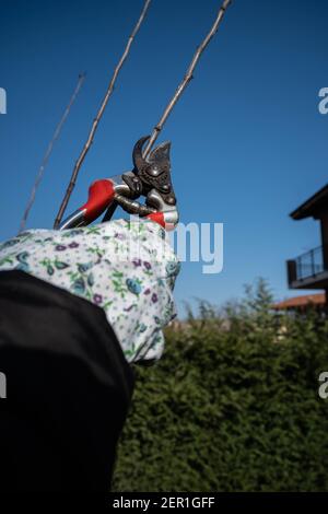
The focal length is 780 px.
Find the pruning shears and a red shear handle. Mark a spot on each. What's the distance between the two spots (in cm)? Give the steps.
Pruning shears: at (131, 190), depth ≈ 88.5 cm
Red shear handle: at (97, 199), depth ≈ 87.2 cm
Offset in the image plane ≈ 3.9 cm
Depth offset = 88.5 - 87.2 = 1.3 cm
Total distance = √(offset in the image plane² + depth offset²) = √(3.9² + 1.3²) = 4.1 cm
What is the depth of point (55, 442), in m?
0.647
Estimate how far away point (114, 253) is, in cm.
73.5
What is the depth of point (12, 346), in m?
0.649
